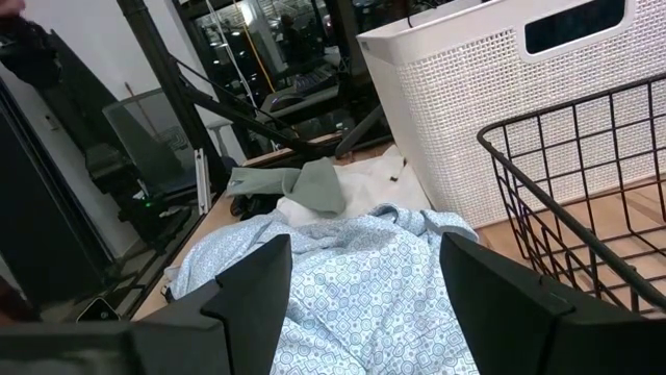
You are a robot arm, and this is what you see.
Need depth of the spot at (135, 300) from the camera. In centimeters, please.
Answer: Approx. 46.7 cm.
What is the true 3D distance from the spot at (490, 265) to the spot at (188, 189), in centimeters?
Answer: Approx. 86.1 cm.
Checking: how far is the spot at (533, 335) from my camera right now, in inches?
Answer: Approx. 2.5 in.
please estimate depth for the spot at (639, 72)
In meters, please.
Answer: Approx. 0.293 m.
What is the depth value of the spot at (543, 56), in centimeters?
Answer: Approx. 28.3 cm.
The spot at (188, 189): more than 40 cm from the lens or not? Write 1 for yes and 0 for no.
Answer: 1
